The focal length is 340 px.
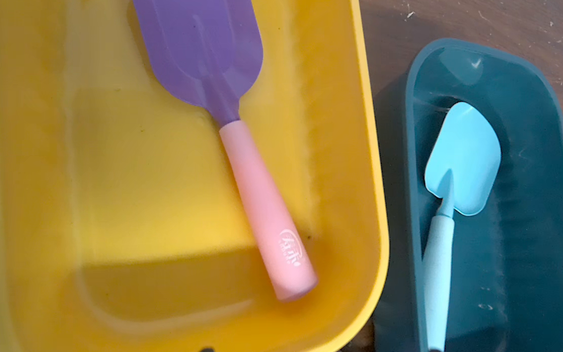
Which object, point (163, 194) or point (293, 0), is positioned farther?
point (293, 0)

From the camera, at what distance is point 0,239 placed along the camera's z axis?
0.126m

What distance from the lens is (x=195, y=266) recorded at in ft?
0.687

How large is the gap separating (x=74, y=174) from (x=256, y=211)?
9.7 cm

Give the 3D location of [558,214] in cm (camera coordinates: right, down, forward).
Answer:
(22.7, 2.9, 25.9)

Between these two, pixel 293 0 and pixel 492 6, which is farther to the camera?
pixel 492 6

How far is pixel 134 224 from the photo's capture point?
0.201 metres

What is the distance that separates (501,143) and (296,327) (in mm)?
248

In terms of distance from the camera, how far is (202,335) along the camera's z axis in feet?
0.639

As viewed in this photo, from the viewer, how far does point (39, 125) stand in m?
0.172

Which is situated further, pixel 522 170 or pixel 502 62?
pixel 522 170

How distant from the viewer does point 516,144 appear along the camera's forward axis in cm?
28.4

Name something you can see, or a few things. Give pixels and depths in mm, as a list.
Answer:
- yellow box [2, 148]: 132 mm

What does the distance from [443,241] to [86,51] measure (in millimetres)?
267

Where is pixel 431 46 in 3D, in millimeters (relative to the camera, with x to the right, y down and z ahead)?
(99, -79, 209)

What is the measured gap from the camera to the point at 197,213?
0.698ft

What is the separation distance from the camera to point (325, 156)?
216 mm

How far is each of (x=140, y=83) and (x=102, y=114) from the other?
2.6cm
